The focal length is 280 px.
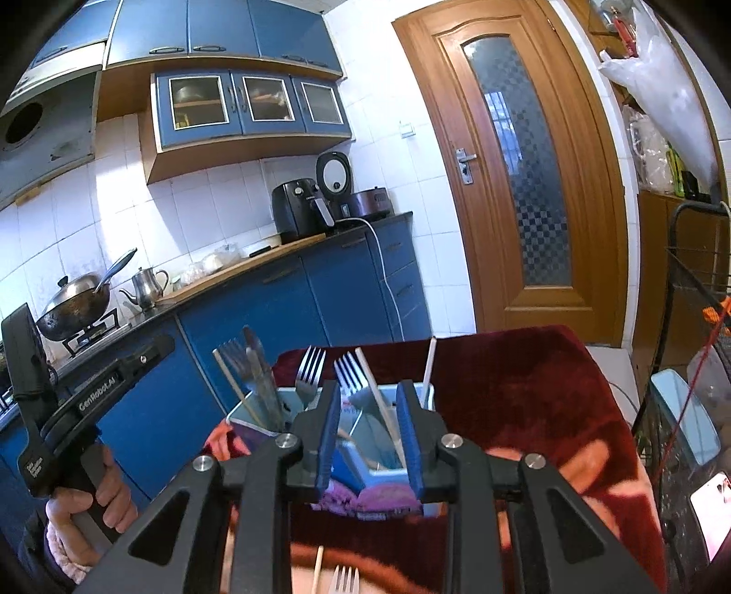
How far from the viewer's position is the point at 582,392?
25.4 centimetres

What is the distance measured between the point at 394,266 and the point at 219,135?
1.02m

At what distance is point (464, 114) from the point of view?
3.306ft

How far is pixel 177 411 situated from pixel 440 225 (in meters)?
1.41

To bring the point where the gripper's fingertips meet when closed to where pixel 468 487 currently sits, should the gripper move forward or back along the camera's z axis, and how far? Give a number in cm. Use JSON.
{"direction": "back", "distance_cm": 7.1}

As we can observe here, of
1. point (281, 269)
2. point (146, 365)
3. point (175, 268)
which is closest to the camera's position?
point (146, 365)

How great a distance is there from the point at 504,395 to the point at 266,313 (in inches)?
28.50

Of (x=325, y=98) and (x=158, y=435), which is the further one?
(x=325, y=98)

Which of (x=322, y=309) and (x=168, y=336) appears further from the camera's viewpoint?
(x=322, y=309)

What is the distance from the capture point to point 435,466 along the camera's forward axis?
0.239ft

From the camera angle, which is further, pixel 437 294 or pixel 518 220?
pixel 437 294

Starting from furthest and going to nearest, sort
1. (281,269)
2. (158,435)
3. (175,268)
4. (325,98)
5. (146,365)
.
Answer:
(325,98)
(175,268)
(281,269)
(158,435)
(146,365)

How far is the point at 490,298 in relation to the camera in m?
1.38

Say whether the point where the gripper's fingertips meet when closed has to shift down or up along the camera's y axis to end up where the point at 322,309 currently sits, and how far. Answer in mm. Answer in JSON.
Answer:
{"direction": "up", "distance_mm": 66}

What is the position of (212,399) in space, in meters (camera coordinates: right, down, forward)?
(-0.442, 0.235, 0.695)

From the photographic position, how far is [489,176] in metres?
1.10

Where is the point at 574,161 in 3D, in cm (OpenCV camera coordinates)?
(91.0, -68.2, 83.1)

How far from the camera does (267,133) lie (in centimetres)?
98.1

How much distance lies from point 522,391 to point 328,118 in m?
1.57

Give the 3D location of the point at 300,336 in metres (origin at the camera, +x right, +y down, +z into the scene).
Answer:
(-0.227, 0.068, 0.945)

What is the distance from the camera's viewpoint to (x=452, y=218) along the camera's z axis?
1.34 m

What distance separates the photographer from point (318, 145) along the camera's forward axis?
1389mm

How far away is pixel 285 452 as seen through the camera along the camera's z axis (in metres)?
0.07

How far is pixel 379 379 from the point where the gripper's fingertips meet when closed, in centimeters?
30.6

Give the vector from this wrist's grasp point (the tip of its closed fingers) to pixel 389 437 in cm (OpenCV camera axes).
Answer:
(2.0, 7.4, 11.1)

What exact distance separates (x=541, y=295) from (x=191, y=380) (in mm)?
1485

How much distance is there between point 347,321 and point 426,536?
97.6 centimetres
